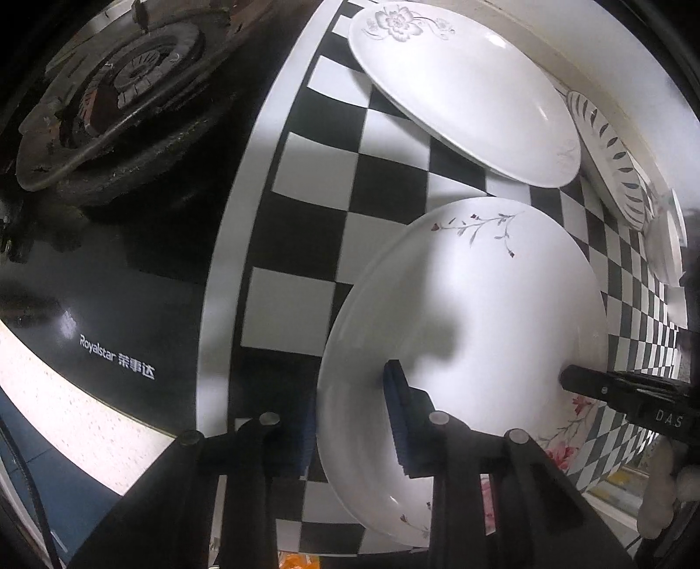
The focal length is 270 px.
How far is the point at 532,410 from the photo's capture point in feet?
0.48

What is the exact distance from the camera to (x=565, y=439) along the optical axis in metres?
0.14

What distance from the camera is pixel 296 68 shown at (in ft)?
0.47

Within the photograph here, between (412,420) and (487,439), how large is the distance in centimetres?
2.6

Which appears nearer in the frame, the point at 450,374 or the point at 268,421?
the point at 268,421

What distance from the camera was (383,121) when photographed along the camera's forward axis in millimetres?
155

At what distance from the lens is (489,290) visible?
0.14m

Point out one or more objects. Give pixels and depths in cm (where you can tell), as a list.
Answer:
- big floral plate (481, 315): 14.5 cm
- stove (118, 101)

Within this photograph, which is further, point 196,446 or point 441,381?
point 441,381

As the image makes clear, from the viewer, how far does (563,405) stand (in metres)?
0.15

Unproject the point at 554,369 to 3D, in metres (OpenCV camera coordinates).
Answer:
(0.147, 0.053, 0.153)

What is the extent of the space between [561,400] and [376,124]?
0.24m

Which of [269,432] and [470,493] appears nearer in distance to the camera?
[470,493]

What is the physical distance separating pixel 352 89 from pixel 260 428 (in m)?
0.21

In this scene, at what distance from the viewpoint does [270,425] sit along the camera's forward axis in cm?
7.4

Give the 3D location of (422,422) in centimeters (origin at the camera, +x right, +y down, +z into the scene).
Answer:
(2.1, 3.9, 7.6)

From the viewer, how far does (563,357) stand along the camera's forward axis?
152mm

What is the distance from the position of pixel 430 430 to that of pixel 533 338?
0.13 metres
